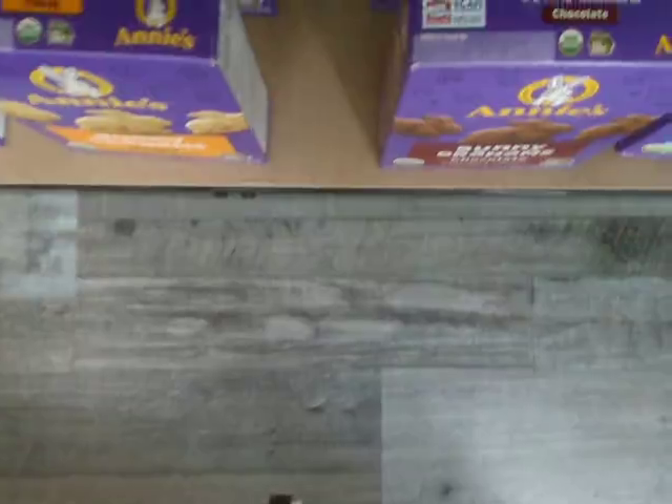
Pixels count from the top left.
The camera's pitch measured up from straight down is 1 degree.
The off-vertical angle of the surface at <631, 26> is 85 degrees.
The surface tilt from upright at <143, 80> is 4 degrees.
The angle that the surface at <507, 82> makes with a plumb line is 5 degrees.
